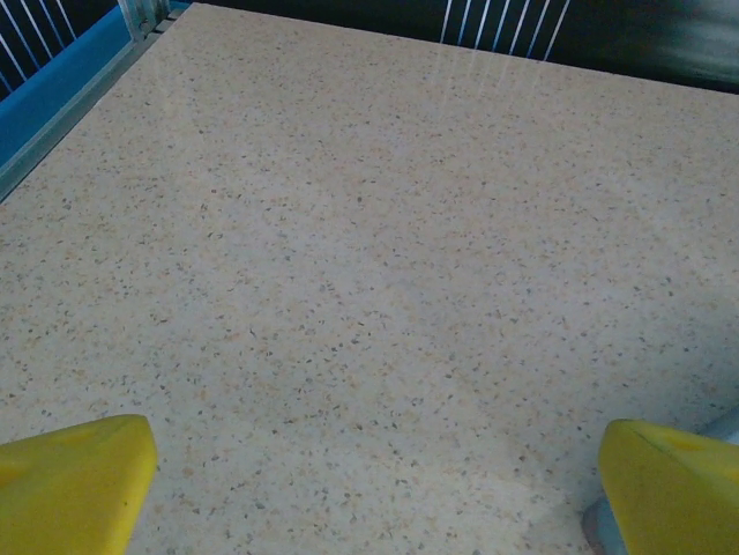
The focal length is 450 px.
Q: What's the distance to the surface at (155, 164) from the camera position?
A. 0.17 m B. 0.32 m C. 0.09 m D. 0.04 m
A: B.
Q: Depth-wise, the surface at (254, 518) or the surface at (114, 512): which comes first?
A. the surface at (254, 518) B. the surface at (114, 512)
A: B.
Q: Tell me: the surface at (627, 59) or the surface at (445, 152), which is nearer the camera?
A. the surface at (445, 152) B. the surface at (627, 59)
A: A.
Q: what depth is the surface at (442, 527) at
A. 0.13 m B. 0.19 m
A: B.
Q: From the camera, how far is the surface at (243, 61)?
A. 0.19 m B. 0.41 m
A: B.
Q: What is the true 3D distance from the surface at (243, 61) to the surface at (442, 527)?
A. 0.40 m B. 0.62 m
A: A.
